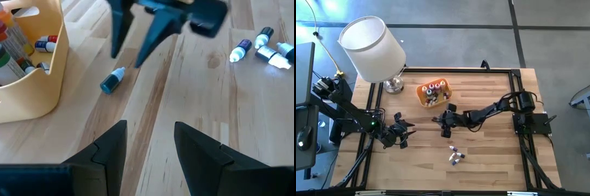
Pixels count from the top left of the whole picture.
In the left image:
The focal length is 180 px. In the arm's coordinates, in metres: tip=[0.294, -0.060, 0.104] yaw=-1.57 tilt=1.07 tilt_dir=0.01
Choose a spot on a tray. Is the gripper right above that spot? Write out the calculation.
Tray: pixel (44, 90)
Where the gripper would land: (150, 182)
Offset right in the picture ≈ -0.126 m
Offset up in the picture ≈ 0.094 m
Picture right, in the arm's axes = (cos(yaw), sin(yaw)) = (cos(-1.57), sin(-1.57)) = (0.001, -1.000)
Picture up, in the arm's axes = (-sin(yaw), cos(yaw)) = (1.000, 0.001)
Move = offset right × picture right + offset up × picture up = -0.126 × (0.001, -1.000) + 0.094 × (1.000, 0.001) = (0.094, 0.126) m
Goal = tip + move = (0.294, -0.060) + (0.094, 0.126) = (0.388, 0.066) m
Distance to move = √(0.094² + 0.126²) = 0.157 m
Lined up (within 0.02 m)? 0.157 ≥ 0.02, so no
